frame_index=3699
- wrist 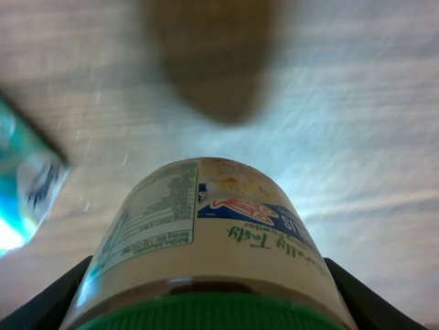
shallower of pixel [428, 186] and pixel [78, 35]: pixel [78, 35]
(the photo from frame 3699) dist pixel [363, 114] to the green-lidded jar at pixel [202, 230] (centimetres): 10.0
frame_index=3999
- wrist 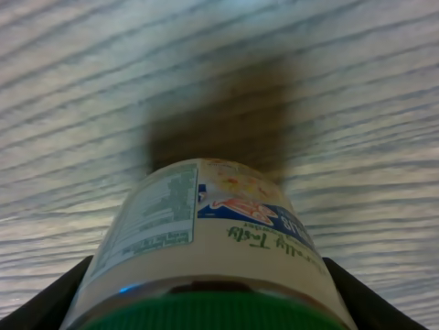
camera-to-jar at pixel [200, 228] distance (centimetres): 6.9
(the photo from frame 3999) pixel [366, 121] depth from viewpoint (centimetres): 12.1
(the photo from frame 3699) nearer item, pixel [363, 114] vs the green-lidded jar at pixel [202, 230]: green-lidded jar at pixel [202, 230]
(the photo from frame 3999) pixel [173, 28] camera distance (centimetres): 11.3
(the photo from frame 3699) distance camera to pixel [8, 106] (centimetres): 13.8
